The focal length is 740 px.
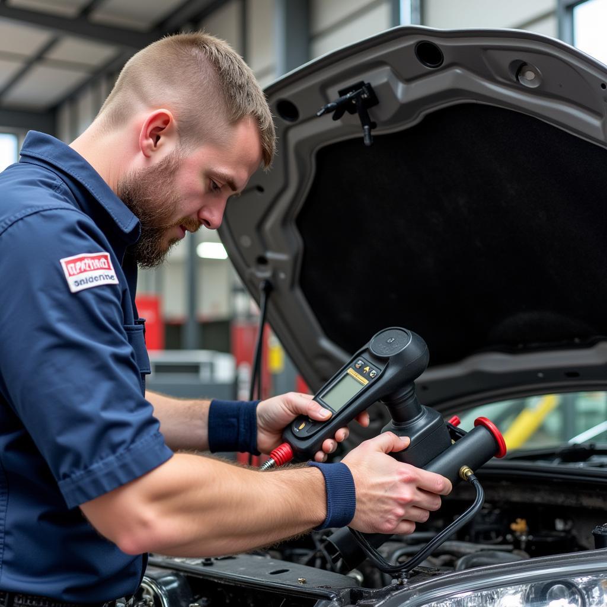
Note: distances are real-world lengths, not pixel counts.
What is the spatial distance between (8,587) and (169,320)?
1323 cm

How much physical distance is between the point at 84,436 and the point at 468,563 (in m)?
1.03

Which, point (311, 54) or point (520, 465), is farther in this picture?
point (311, 54)

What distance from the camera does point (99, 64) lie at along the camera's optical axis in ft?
35.9

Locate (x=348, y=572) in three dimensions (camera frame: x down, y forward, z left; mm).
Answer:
(591, 1623, -100)

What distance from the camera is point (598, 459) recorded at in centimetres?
245

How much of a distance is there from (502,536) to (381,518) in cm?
86

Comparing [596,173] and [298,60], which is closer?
[596,173]

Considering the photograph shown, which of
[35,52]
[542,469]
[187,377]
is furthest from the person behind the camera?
[35,52]

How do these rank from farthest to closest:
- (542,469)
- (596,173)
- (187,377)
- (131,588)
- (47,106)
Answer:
1. (47,106)
2. (187,377)
3. (542,469)
4. (596,173)
5. (131,588)

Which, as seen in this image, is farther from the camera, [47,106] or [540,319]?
[47,106]

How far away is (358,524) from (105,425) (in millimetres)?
514

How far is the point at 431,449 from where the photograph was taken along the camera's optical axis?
146 centimetres

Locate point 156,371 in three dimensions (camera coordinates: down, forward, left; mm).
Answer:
(601, 6543, 1305)

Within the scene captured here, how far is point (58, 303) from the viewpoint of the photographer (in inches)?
40.9

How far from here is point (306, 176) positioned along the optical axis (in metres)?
2.02

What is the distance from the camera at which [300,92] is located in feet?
5.93

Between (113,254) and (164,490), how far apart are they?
0.40 meters

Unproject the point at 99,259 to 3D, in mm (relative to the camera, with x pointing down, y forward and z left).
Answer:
(-66, 1110, 307)

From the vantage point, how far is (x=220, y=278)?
17.2m

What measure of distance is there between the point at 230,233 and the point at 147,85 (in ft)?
2.83

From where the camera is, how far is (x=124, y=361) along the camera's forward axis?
1.09m

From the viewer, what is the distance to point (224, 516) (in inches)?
43.9
